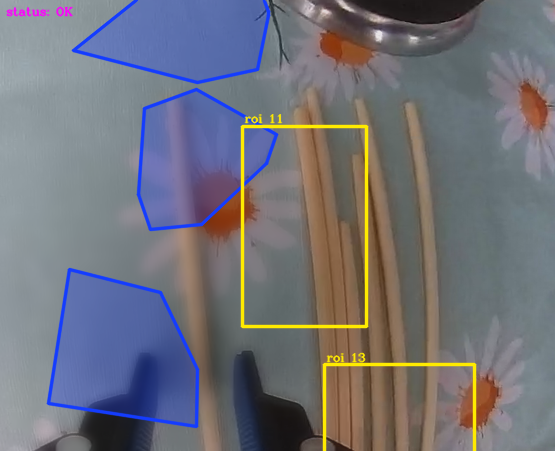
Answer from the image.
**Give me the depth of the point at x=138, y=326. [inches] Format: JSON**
{"result_in": 4.8}

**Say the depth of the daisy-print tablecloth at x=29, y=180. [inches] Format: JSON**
{"result_in": 4.5}

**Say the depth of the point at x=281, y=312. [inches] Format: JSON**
{"result_in": 5.3}

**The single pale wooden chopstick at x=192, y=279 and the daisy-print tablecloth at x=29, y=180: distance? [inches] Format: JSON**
{"result_in": 2.3}

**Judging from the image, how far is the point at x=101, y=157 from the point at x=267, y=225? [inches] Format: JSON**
{"result_in": 2.1}

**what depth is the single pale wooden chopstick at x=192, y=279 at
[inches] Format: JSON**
{"result_in": 5.0}

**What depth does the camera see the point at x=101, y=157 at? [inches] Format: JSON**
{"result_in": 4.7}

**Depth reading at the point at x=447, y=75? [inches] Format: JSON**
{"result_in": 6.3}

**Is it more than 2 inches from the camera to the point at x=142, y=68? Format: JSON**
{"result": true}

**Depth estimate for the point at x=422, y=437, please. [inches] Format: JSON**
{"result_in": 5.9}

